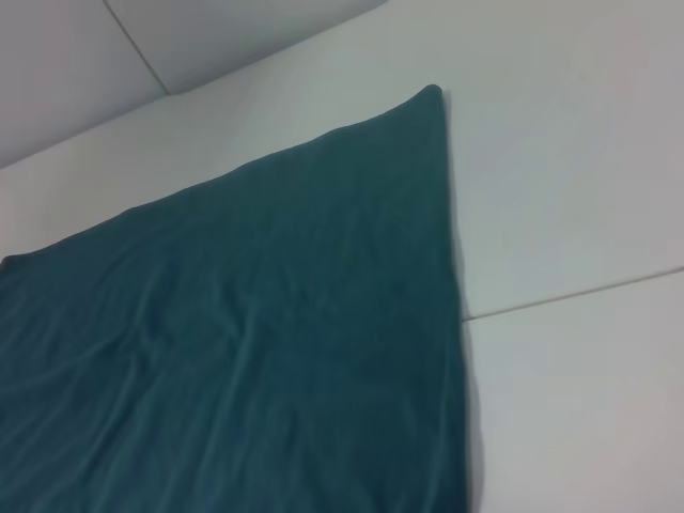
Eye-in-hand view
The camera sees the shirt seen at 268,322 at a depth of 17.9 inches.
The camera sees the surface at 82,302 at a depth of 23.7 inches.
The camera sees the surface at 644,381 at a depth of 11.7 inches.
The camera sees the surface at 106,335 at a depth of 21.4 inches.
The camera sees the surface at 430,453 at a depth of 12.5 inches.
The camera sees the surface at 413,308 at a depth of 15.7 inches.
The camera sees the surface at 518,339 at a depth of 13.6 inches.
